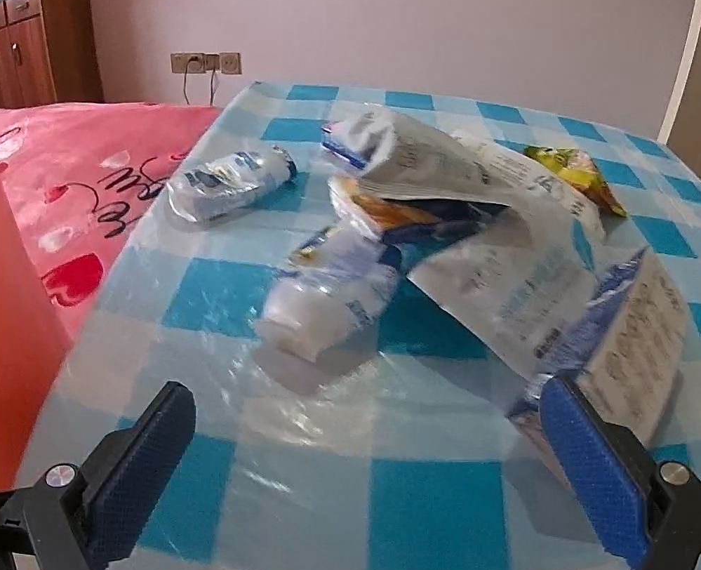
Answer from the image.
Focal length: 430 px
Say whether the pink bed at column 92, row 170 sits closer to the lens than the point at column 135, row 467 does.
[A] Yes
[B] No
[B] No
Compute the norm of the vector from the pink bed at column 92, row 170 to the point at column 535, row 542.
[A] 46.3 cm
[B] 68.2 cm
[B] 68.2 cm
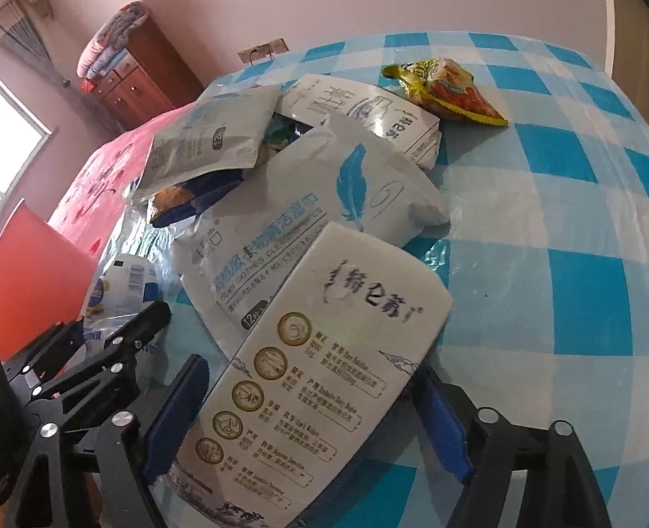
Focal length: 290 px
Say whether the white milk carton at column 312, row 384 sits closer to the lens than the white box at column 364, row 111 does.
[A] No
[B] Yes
[B] Yes
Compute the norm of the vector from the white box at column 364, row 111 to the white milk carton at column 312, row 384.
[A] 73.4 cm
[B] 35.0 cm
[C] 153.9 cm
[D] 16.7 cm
[D] 16.7 cm
